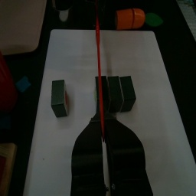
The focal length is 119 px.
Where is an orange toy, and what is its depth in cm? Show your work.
Pixel: (129, 17)
Opposite edges: (115, 19), (144, 19)
Size in pixels = 144 − 115 = 29 px
True size ≈ 7.8 cm
Distance from the camera = focal length × true size ÷ size in pixels = 119 × 7.8 ÷ 29 = 32.0 cm
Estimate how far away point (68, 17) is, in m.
0.305
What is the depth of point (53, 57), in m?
0.267
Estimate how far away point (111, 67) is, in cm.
26.5
